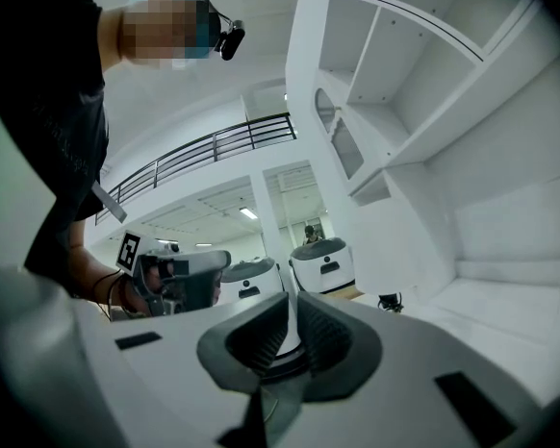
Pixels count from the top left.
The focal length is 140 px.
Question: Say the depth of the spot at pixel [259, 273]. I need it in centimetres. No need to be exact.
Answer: About 113 centimetres.

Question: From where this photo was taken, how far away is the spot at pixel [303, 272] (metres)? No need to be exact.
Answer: Roughly 1.20 metres from the viewpoint.

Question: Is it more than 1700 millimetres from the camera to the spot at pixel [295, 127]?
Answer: yes

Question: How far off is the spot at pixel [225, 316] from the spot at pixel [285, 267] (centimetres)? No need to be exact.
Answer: About 193 centimetres.

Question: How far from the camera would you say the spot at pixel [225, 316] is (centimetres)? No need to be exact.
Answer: Maybe 6 centimetres.

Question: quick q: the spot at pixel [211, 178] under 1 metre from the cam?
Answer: no

